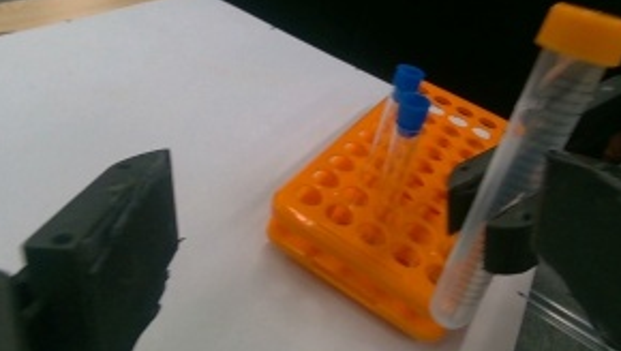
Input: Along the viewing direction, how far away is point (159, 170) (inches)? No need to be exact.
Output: 4 in
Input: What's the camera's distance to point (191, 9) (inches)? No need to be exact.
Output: 22 in
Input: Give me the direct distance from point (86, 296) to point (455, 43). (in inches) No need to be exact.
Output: 42 in
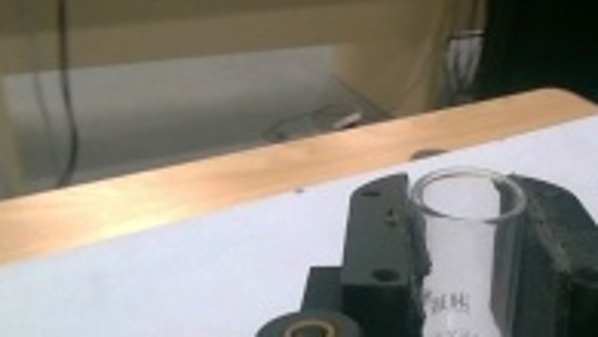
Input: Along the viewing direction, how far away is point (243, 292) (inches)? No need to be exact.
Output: 15 in
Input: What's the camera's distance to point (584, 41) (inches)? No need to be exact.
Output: 57 in
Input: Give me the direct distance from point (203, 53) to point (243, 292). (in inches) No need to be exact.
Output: 54 in
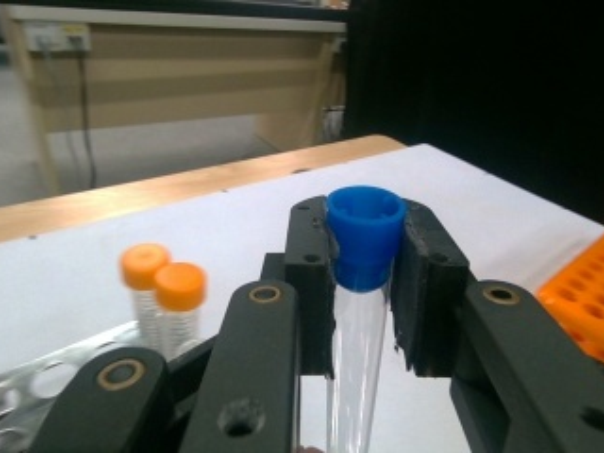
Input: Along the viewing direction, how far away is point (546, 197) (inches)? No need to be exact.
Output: 44 in
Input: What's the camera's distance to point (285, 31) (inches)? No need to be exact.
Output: 67 in
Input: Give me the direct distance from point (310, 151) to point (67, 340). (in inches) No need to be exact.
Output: 19 in
